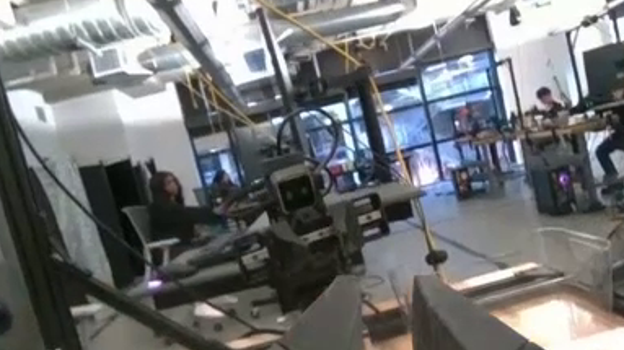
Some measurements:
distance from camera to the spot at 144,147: 4.8 m
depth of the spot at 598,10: 5.1 m
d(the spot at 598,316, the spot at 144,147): 4.6 m
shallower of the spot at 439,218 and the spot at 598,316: The spot at 598,316
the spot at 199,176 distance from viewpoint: 4.9 m
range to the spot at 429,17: 5.2 m
